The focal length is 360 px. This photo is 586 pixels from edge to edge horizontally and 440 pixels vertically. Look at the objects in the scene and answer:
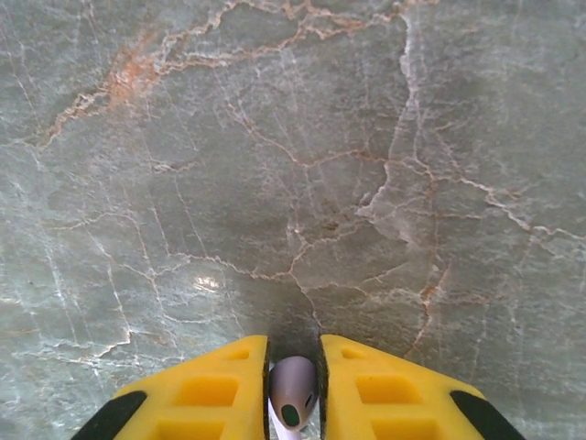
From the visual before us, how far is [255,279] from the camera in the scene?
0.09 m

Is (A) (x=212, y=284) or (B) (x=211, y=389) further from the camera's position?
(A) (x=212, y=284)

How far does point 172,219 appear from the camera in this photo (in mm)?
92

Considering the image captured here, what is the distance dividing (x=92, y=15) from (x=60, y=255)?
0.07 metres

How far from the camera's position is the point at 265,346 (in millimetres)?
83

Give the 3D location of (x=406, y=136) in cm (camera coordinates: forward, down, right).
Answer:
(7.2, -1.6, 2.2)

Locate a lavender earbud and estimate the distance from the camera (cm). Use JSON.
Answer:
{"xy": [293, 392], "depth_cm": 8.2}

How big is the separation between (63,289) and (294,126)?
0.09m

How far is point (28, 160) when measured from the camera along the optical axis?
98 mm

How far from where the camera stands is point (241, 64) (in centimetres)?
7.6

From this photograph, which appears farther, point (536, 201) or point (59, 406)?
point (59, 406)

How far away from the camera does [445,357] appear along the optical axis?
84 millimetres

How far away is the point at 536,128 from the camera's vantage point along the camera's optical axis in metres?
0.07

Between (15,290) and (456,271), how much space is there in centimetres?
13.3

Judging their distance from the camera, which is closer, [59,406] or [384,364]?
[384,364]

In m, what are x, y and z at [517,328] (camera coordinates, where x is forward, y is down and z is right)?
(0.078, 0.025, 0.049)

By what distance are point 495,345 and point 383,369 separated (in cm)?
2.9

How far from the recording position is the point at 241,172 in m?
0.08
